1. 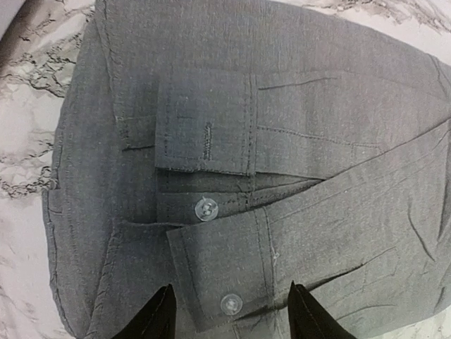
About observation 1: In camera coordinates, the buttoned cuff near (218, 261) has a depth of 11.8 centimetres.
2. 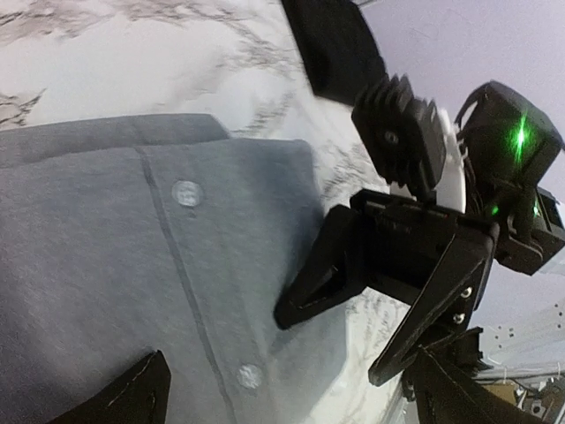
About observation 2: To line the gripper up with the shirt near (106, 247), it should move 7.1 centimetres to the left and 3.5 centimetres up.
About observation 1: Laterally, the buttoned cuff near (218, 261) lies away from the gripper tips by 0.7 centimetres to the left.
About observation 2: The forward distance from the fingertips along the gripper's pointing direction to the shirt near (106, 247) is 2.3 centimetres.
